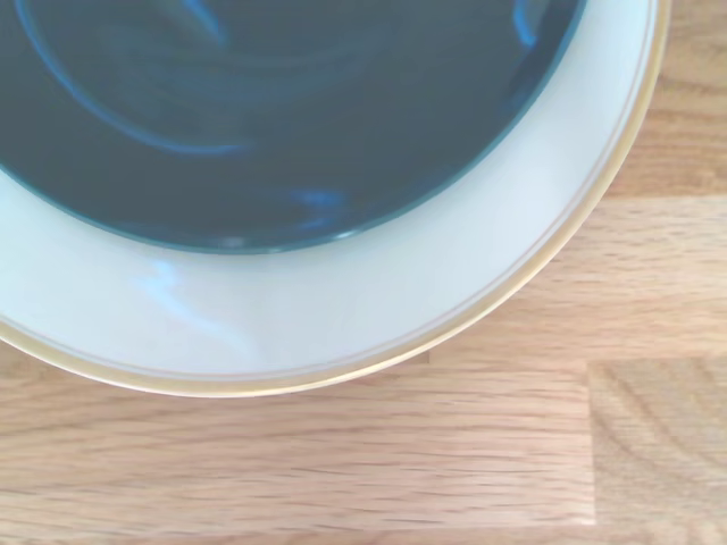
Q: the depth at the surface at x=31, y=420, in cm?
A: 21.0
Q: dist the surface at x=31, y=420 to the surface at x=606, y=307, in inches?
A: 7.1
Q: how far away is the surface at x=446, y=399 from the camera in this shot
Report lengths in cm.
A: 21.1
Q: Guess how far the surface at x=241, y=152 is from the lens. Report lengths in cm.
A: 20.8
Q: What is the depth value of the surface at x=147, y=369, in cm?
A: 20.0
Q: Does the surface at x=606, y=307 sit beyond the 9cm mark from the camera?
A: Yes
